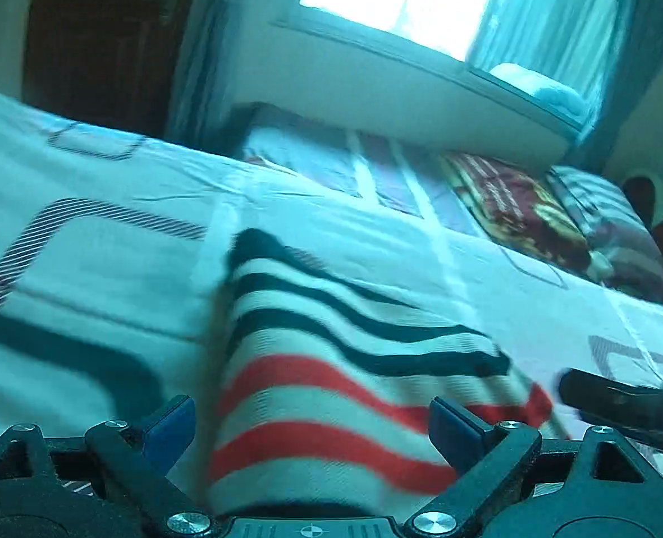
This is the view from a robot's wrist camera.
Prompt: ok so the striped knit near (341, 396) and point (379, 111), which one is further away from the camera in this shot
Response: Point (379, 111).

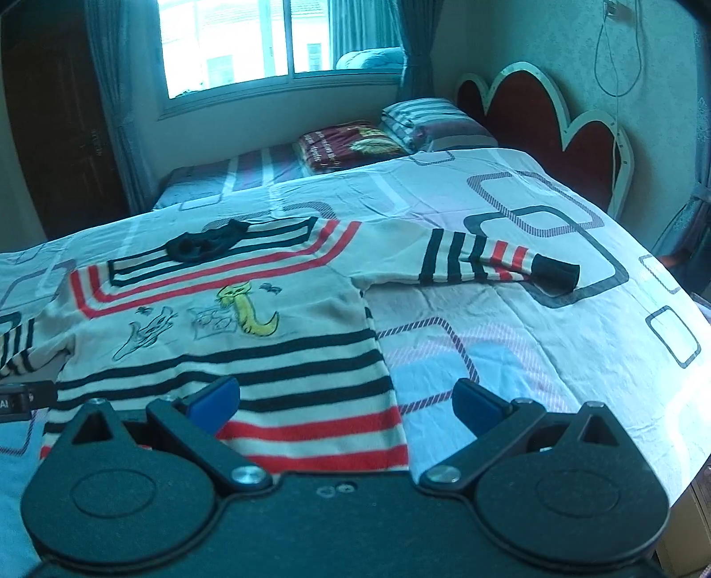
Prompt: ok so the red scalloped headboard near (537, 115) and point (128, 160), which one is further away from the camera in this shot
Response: Point (128, 160).

